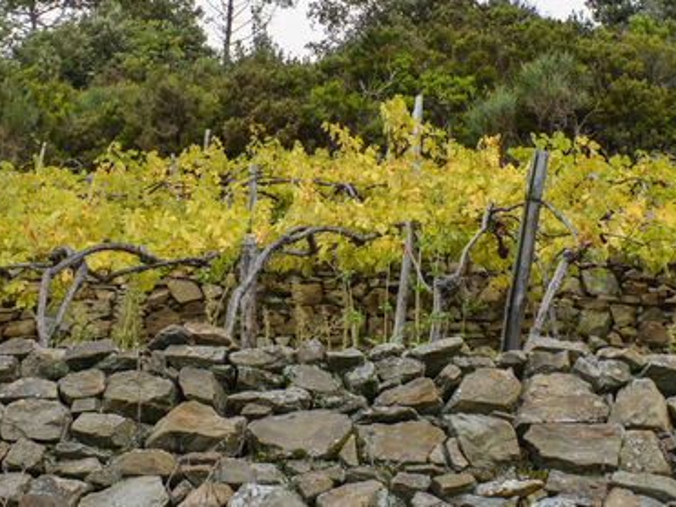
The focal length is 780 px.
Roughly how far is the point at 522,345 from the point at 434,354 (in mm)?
1978

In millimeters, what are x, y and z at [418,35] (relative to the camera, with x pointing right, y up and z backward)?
(1376, 3723, -13310)

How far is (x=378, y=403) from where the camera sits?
289cm

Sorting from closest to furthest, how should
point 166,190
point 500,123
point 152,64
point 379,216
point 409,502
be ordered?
point 409,502 → point 379,216 → point 166,190 → point 500,123 → point 152,64

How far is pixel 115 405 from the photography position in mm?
2855

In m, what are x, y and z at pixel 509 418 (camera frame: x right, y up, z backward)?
(0.62, -0.60, -2.79)

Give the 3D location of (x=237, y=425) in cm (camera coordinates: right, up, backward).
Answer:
(-35, -61, -280)

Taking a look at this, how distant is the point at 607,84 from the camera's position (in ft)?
34.8

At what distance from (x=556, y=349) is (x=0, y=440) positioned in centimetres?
204

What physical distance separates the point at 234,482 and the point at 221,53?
15495mm

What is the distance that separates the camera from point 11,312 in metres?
5.20

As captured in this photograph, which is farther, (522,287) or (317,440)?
(522,287)

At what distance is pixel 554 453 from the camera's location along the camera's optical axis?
2.67m

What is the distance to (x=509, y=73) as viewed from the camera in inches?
450

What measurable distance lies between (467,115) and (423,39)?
3.52 m

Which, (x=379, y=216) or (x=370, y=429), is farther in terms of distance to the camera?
(x=379, y=216)

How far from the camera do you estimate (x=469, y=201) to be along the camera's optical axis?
448 cm

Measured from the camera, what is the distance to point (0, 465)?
283cm

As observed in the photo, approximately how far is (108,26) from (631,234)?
15030mm

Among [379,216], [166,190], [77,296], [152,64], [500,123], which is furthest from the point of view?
[152,64]

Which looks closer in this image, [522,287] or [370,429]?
[370,429]

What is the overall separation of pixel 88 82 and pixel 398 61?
6.90 m

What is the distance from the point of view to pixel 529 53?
468 inches
